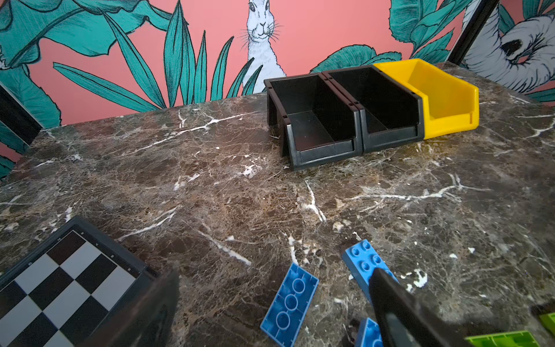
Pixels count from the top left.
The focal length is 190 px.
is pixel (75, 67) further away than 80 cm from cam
No
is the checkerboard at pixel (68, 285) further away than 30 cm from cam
No
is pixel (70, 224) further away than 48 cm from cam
No
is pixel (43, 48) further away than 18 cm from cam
Yes
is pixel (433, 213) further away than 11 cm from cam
Yes
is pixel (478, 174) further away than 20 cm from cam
Yes
